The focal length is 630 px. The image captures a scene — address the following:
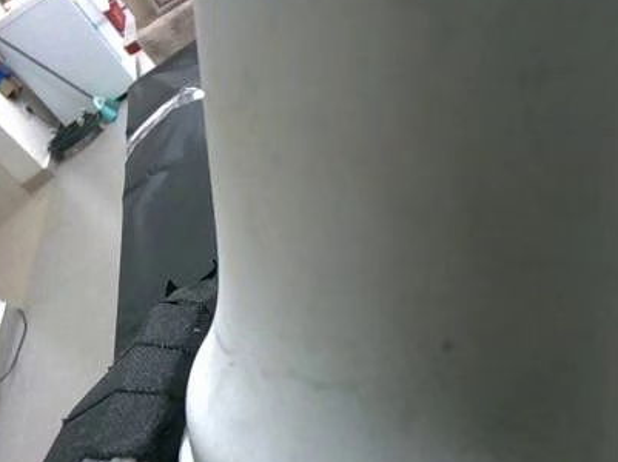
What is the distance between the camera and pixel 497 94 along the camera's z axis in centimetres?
5.2

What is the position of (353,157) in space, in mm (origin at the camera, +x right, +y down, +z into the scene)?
(4, -6, 56)

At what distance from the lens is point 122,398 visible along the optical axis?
67mm

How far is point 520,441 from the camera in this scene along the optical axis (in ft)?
0.19

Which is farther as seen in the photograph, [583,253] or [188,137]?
[188,137]

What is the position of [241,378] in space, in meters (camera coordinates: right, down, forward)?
(-0.006, 0.014, 0.061)

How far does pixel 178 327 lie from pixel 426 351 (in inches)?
1.35

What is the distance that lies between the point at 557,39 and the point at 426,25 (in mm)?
11

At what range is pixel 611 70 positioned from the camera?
52 millimetres

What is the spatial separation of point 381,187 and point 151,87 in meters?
0.75

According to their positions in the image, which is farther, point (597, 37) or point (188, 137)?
point (188, 137)

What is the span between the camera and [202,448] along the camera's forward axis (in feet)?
0.20

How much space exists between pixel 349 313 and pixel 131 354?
0.03 m

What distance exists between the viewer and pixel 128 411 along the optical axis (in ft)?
0.21

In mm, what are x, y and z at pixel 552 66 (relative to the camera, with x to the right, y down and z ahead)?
(20, -14, 51)

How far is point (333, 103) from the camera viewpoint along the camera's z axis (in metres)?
0.06

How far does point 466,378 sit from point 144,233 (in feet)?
1.40

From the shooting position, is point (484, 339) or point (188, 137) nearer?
point (484, 339)

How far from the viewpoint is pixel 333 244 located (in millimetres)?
58

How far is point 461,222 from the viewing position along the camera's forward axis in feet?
0.18
